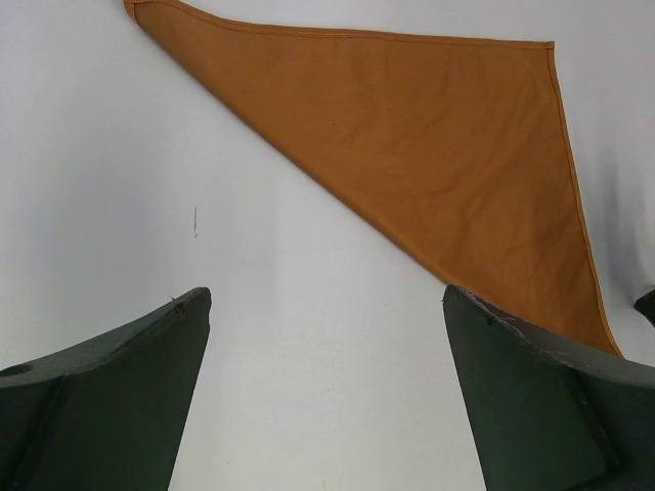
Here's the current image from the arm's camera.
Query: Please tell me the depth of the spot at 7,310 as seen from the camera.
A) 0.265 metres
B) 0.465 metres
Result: A
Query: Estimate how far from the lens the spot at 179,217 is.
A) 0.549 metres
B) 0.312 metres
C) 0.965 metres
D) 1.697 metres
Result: B
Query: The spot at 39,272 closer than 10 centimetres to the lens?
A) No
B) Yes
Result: A
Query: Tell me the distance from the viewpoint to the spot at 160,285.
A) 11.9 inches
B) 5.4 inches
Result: A
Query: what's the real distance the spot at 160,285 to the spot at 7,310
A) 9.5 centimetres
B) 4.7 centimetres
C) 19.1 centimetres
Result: A
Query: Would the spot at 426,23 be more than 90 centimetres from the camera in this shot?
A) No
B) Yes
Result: A
